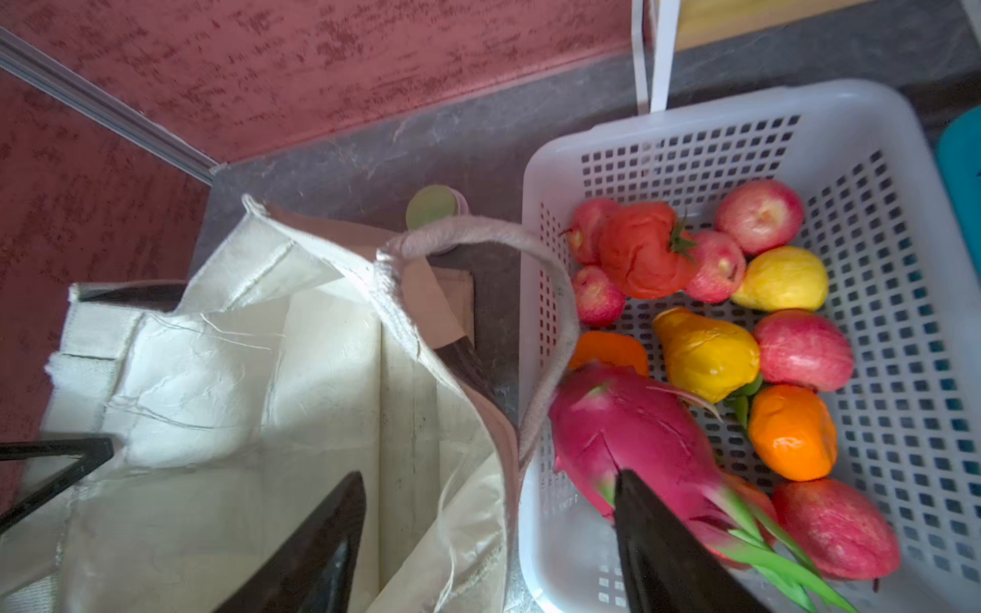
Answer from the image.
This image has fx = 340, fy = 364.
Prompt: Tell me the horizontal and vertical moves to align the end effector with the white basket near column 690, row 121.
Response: 17.1 centimeters to the right, then 8.1 centimeters up

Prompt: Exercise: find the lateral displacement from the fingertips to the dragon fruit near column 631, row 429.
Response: 8.9 centimeters to the right

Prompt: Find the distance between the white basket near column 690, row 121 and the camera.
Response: ~27.9 centimeters

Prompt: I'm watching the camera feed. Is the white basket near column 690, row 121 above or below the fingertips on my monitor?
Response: above

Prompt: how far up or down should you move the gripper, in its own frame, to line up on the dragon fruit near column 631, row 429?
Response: 6.9 centimeters down

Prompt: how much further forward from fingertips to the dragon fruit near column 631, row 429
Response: ~8.6 centimeters

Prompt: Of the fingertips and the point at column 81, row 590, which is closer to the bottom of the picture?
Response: the point at column 81, row 590

